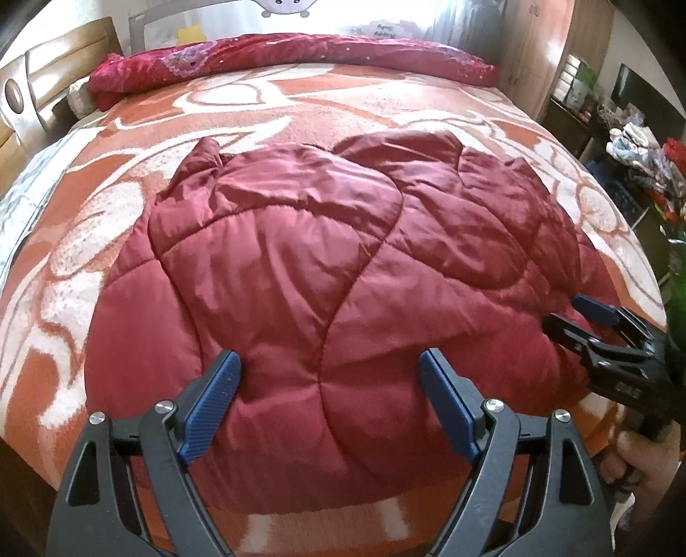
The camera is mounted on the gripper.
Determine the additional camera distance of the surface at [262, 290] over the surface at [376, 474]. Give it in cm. Around 3.3 centimeters deeper.
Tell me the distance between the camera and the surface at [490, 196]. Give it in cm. It's 18.2 centimeters away.
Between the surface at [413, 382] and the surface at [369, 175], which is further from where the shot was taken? The surface at [369, 175], it's more distant.
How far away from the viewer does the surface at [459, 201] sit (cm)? The surface at [459, 201] sits about 16.7 centimeters away.
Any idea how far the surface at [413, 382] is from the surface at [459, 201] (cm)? It's about 13.0 centimeters.
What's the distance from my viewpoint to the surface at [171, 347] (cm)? The depth is 11.2 centimeters.
